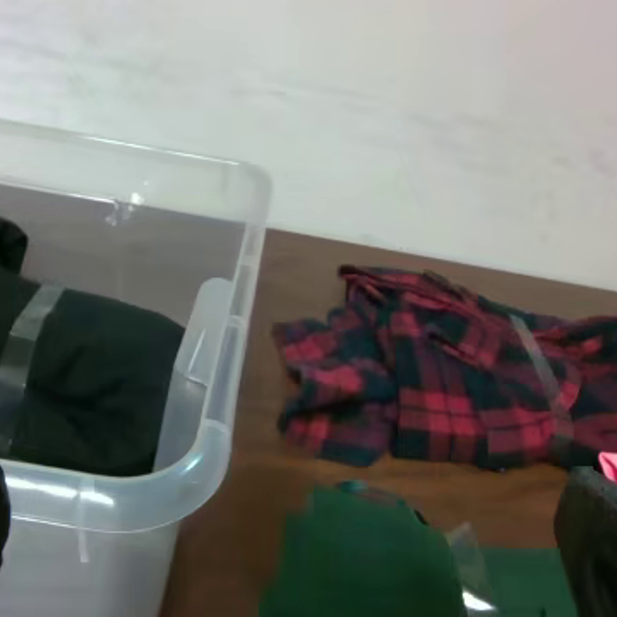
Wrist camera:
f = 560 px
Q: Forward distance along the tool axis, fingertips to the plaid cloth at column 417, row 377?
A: Approx. 23.2 centimeters.
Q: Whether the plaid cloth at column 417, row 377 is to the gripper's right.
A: Yes.
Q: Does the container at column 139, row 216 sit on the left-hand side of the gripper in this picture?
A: Yes.
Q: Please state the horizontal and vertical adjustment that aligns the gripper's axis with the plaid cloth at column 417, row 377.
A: 8.5 centimeters right, 11.7 centimeters down.
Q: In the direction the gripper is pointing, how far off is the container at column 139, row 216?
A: Approx. 28.7 centimeters.
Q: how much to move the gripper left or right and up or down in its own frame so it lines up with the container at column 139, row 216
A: 9.6 centimeters left, 2.8 centimeters down.
